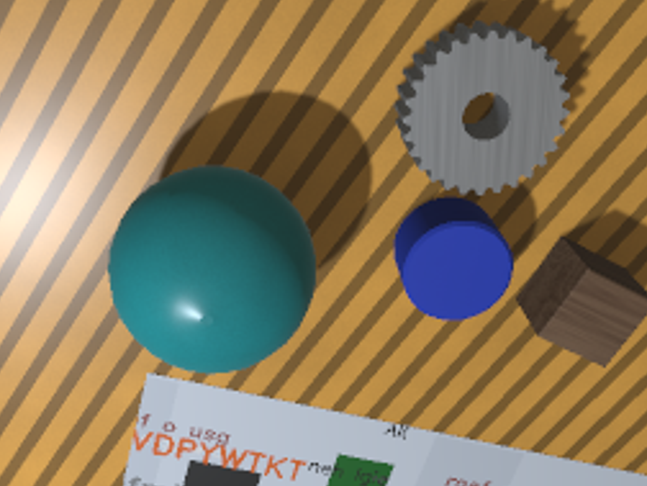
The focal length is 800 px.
Q1. For this image, determine the depth of the cube at (584, 302).
(A) 428mm (B) 770mm (C) 238mm (D) 132mm
A1. C

Q2. Estimate the real-world distance between the ball at (211, 268) and the gear at (501, 129).
(A) 190mm (B) 91mm (C) 399mm
A2. B

Q3. Of the ball at (211, 268) and the cylinder at (453, 258), which lies nearer to the camera?
(A) the cylinder (B) the ball
A3. B

Q4. the camera and the gear at (501, 129) less than 470mm apart?
(A) No (B) Yes
A4. B

Q5. Compute the norm of the vector from the cube at (584, 302) to the cylinder at (453, 258).
(A) 64mm (B) 41mm (C) 98mm (D) 27mm
A5. B

